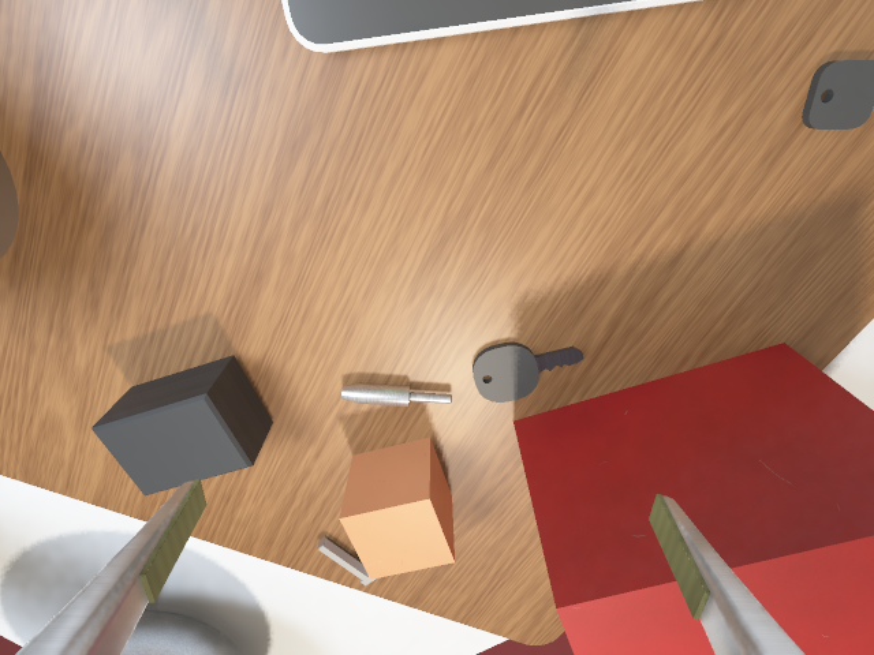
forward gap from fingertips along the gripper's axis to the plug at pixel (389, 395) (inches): 4
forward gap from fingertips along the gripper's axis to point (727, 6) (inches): 4
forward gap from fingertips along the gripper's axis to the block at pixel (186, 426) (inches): 3
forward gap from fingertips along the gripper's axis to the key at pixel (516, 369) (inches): 4
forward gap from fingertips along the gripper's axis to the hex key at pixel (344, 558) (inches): 4
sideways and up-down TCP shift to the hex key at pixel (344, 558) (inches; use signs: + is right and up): (-2, -5)
